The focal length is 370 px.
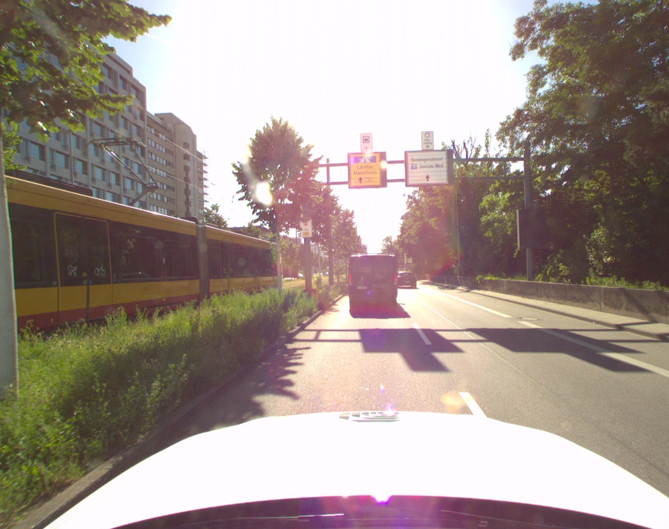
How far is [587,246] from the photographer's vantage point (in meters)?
13.0

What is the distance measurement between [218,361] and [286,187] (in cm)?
874

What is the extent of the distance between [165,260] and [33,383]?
10231mm

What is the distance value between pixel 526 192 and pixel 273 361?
53.0 ft

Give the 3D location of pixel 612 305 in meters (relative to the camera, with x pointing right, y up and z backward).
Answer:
(8.39, -1.23, -10.43)

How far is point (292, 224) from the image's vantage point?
13.6 m

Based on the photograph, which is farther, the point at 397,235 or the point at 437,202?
the point at 397,235

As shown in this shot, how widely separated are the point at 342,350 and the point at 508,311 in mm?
8072

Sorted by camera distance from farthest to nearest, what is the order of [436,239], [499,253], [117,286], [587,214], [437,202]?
[436,239], [437,202], [499,253], [587,214], [117,286]

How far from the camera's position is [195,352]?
5029mm

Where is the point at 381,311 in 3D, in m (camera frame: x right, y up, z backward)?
(1.75, -1.69, -13.34)

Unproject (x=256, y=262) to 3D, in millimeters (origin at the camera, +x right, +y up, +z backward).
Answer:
(-4239, 121, -20924)

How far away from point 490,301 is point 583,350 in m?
9.90

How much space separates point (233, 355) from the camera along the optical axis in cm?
563

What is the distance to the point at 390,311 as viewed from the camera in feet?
43.2

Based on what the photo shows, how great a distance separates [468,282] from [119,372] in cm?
2640

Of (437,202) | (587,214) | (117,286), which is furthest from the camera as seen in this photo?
(437,202)

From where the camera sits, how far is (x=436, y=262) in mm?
46986

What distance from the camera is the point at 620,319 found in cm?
927

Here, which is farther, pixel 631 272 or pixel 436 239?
pixel 436 239

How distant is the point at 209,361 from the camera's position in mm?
4637

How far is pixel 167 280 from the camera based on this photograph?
12.1 metres

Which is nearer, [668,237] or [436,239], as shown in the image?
[668,237]
